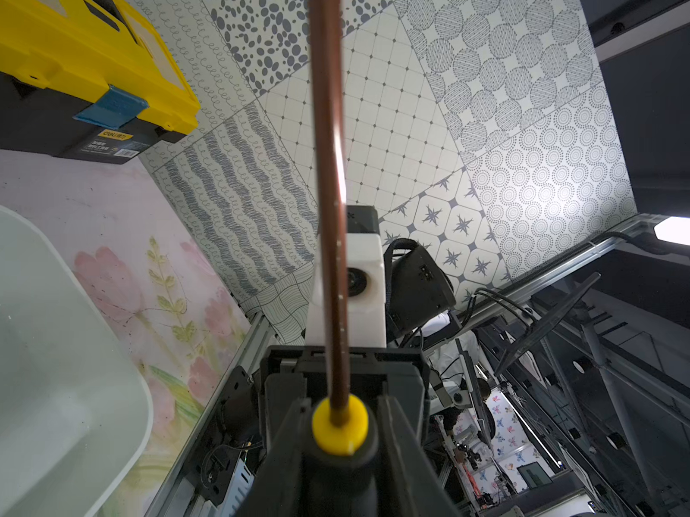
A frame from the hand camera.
From the look of it, the spot at x=156, y=190 is 59.0 centimetres from the camera.
The camera sees the spot at x=44, y=92 at a depth of 27.2 centimetres.
From the camera's viewpoint, the farther of the spot at x=39, y=254 and the spot at x=508, y=167 is the spot at x=508, y=167.
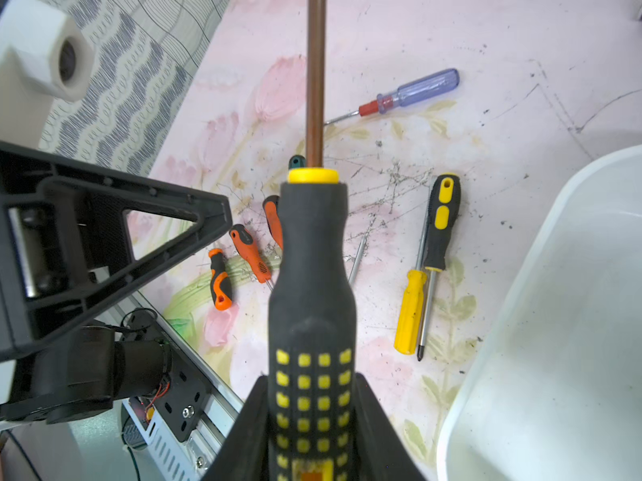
From the look of it, the spot at x=573, y=385 is 20.1 centimetres from the camera.
The camera sees the spot at x=521, y=244 at a depth of 23.6 centimetres.
From the camera's viewpoint, the farther of the spot at x=534, y=34 and the spot at x=183, y=35 is the spot at x=183, y=35.
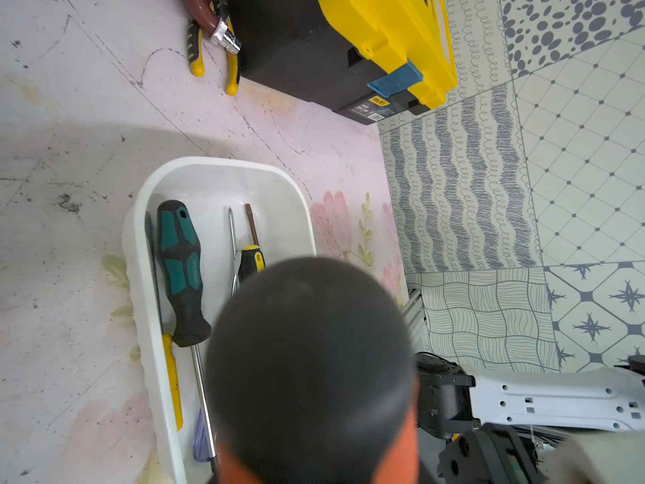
From the look of it, the spot at x=177, y=367 is 23.1 centimetres from the camera.
The camera sees the spot at x=318, y=178 at a depth of 42.5 centimetres.
From the camera's viewpoint, the farther of the spot at x=602, y=389 and the spot at x=167, y=29 is the spot at x=602, y=389.
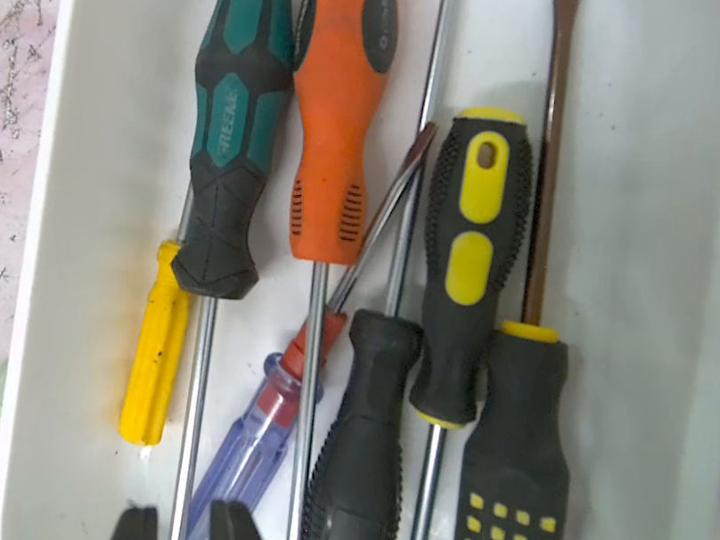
From the look of it, the spot at x=485, y=470 is 18.4 centimetres from the camera.
The camera sees the spot at x=72, y=273 at a depth of 17.8 centimetres.
